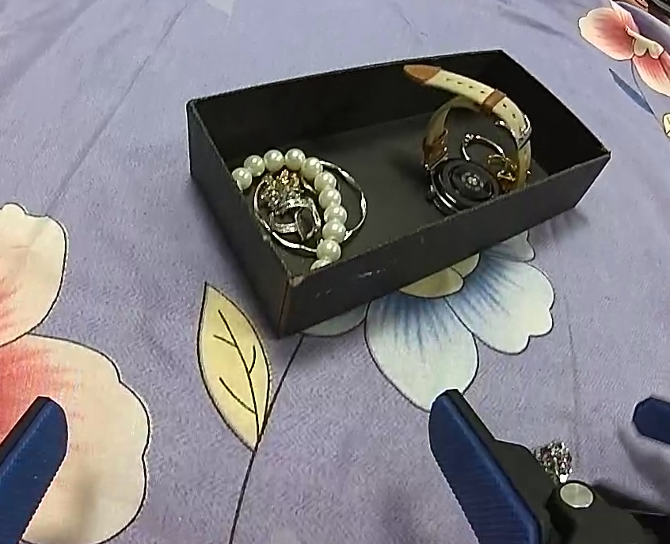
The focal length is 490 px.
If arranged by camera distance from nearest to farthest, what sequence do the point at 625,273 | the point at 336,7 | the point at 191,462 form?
the point at 191,462
the point at 625,273
the point at 336,7

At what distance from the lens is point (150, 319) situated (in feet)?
0.540

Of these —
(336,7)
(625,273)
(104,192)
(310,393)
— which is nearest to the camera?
(310,393)

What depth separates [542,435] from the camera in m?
0.175

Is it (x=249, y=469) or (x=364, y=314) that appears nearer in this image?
(x=249, y=469)

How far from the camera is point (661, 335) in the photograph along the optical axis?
21.3cm

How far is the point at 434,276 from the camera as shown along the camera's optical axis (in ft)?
0.687

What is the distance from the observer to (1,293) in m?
0.150

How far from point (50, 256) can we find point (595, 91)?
396mm

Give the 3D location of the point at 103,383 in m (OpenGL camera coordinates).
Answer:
(-0.076, -0.038, -0.145)

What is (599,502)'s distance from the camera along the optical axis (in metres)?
0.075

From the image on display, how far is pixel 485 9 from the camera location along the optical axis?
1.265ft

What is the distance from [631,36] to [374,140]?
374mm

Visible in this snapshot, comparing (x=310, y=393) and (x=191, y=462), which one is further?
(x=310, y=393)

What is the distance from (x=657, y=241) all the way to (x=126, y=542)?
30.9cm

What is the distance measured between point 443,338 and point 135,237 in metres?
0.130

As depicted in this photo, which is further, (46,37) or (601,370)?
(46,37)

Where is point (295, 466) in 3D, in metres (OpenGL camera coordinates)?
(-0.011, -0.063, -0.149)

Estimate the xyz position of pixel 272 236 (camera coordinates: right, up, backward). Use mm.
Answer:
(-26, 15, -199)

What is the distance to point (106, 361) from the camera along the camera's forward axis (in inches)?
5.91

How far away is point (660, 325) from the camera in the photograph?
217mm

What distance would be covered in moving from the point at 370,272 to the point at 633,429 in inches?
5.61

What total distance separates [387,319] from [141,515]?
11.6 centimetres
